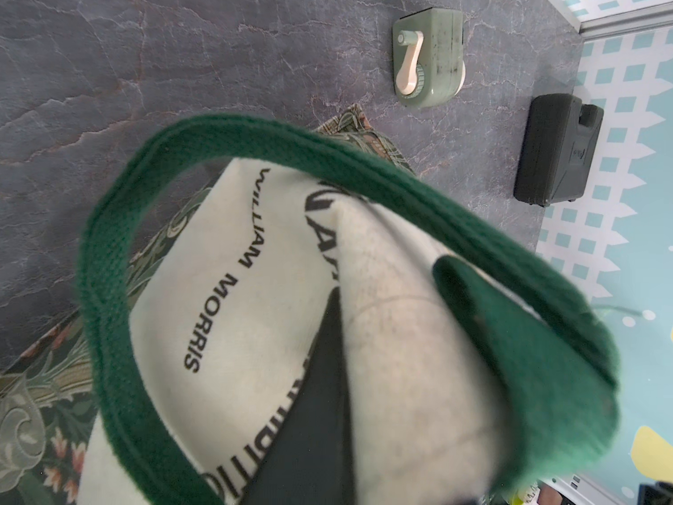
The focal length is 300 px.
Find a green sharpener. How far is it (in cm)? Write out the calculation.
Position in the image: (428, 32)
Edges: (392, 59), (462, 55)
Apparent size = √((462 − 392)² + (59 − 55)²) = 70 px
Physical size ≈ 8.7 cm
Distance = focal length × physical size / apparent size = 300 × 8.7 / 70 = 37.3 cm
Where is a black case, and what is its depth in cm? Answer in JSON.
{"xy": [562, 128], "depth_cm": 58.5}
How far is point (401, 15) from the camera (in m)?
0.40
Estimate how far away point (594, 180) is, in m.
0.76
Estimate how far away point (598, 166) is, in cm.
75.5
